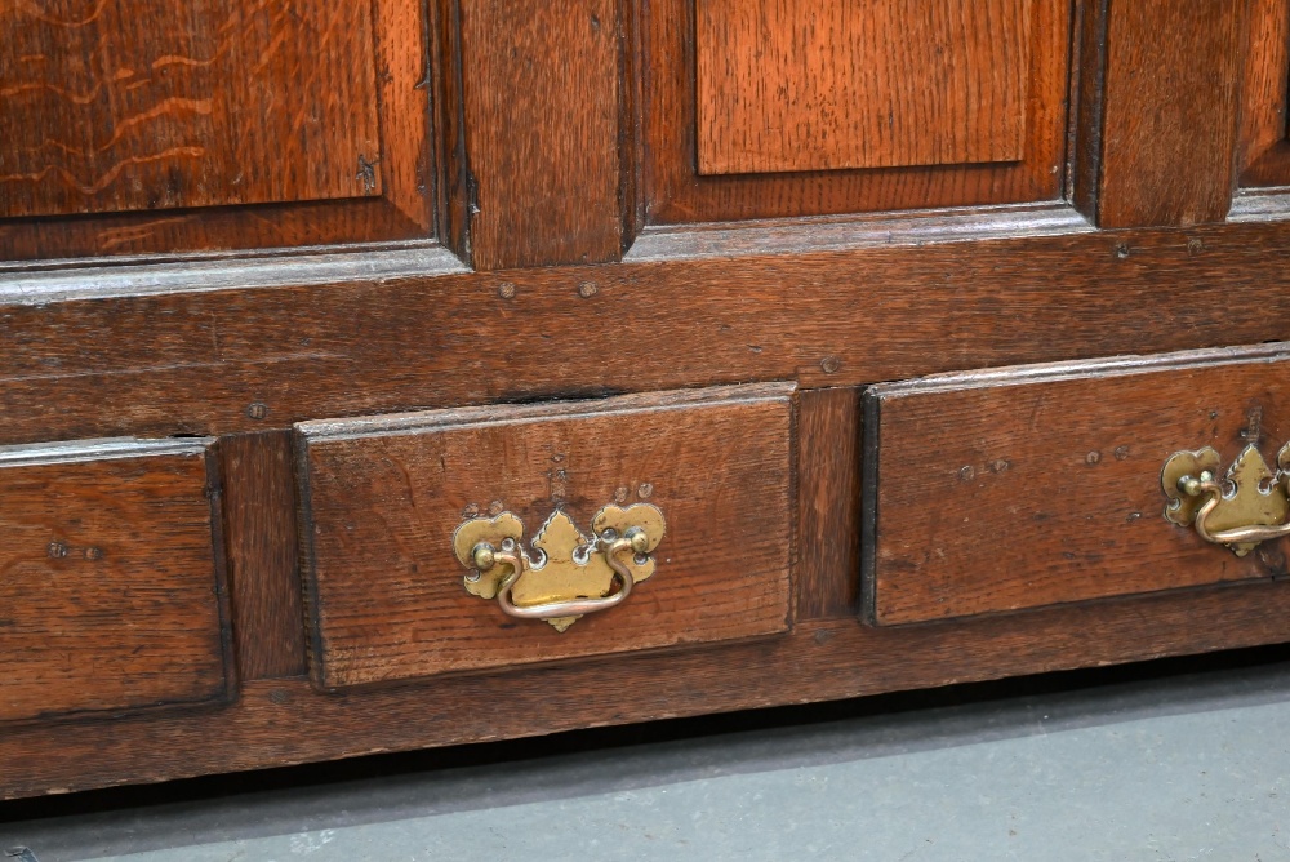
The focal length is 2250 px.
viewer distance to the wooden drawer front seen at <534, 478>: 44.2 in
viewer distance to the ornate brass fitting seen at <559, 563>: 44.6 in
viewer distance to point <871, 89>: 44.9 in
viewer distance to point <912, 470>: 46.1 in
